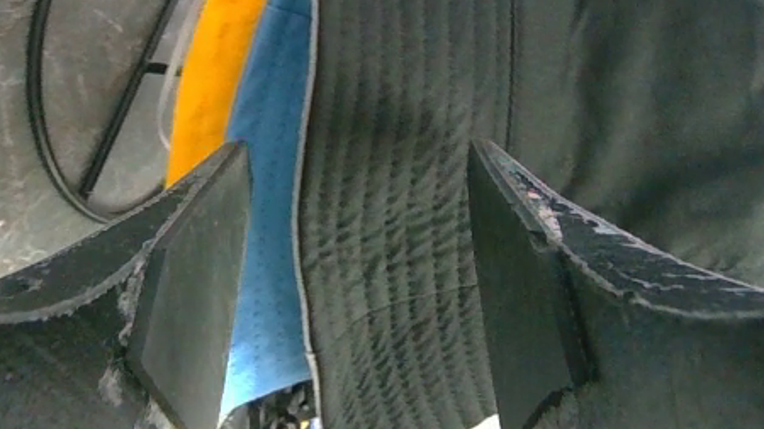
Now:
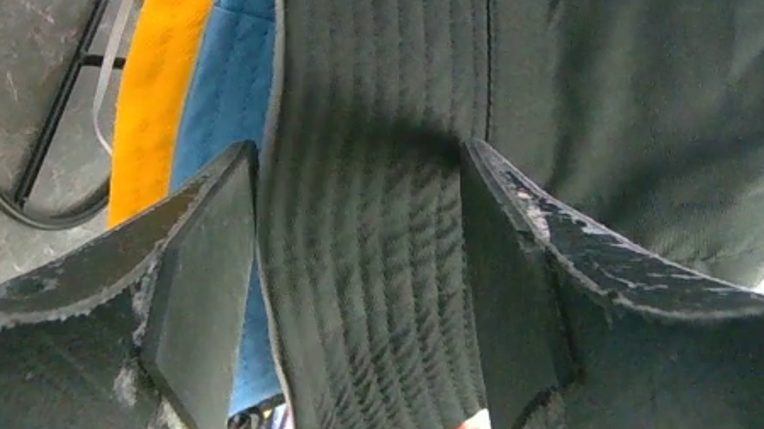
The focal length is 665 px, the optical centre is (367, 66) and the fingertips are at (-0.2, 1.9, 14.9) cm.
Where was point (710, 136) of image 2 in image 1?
[729, 146]
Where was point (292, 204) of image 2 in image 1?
[326, 195]
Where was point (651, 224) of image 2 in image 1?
[669, 229]
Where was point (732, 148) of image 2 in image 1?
[751, 159]
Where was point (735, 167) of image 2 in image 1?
[755, 178]
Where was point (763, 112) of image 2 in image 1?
out of view
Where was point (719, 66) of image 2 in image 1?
[739, 79]
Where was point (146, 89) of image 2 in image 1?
[203, 78]
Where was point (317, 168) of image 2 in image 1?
[348, 157]
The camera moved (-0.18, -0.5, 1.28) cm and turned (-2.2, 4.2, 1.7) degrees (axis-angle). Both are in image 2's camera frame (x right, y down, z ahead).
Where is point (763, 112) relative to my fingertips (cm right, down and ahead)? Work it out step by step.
In image 1: out of view, so can't triangulate
Estimated depth ≈ 16.0 cm
Right of the camera = (x - centre x) * depth / focal length = (763 - 367) * 16.0 / 665 = 9.5 cm
Down from the camera = (y - centre y) * depth / focal length = (112 - 66) * 16.0 / 665 = 1.1 cm
Offset = (right, down, depth) - fingertips = (9.5, 1.1, 16.0) - (-0.2, 1.9, 14.9) = (9.7, -0.8, 1.1) cm
Would closing now pinch that exact spot? no
